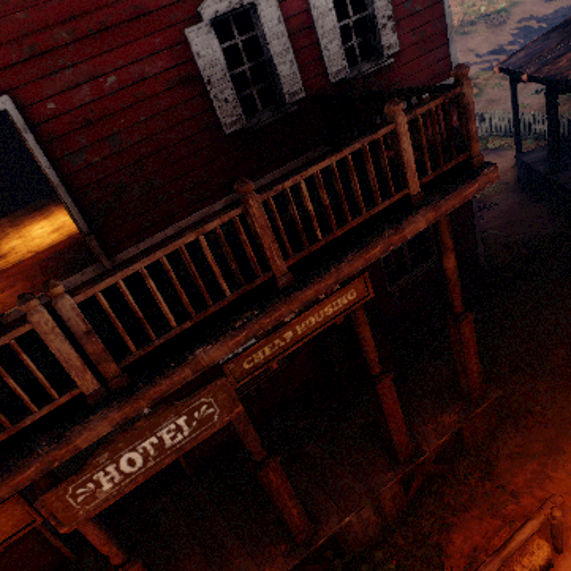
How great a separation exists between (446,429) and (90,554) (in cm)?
627

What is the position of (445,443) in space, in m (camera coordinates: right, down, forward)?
(2.73, 2.72, 8.21)

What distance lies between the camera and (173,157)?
25.0 feet

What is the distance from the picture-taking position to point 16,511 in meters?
4.33

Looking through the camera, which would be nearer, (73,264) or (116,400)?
(116,400)

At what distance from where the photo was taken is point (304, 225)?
6.53 metres

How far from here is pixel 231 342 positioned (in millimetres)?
4976

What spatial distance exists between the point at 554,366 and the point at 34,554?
966 cm

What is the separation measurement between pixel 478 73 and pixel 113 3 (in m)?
26.0

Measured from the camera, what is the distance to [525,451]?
8044 mm

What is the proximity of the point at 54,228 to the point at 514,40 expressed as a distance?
96.8ft

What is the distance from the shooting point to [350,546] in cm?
722

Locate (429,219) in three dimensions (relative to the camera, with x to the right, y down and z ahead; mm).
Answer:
(1662, -718, 5908)

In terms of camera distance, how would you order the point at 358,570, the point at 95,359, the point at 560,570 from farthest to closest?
the point at 358,570, the point at 560,570, the point at 95,359

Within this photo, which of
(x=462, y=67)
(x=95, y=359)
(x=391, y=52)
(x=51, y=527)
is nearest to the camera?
(x=95, y=359)

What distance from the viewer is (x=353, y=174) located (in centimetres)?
544

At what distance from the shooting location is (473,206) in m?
10.9

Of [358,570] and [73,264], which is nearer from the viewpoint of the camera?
[358,570]

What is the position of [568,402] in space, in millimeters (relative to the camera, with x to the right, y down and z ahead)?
(5070, 2121, 8641)

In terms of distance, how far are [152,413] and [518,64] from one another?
14.1 meters

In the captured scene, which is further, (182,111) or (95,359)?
(182,111)

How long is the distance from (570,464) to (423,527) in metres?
2.57

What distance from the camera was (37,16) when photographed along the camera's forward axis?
650cm
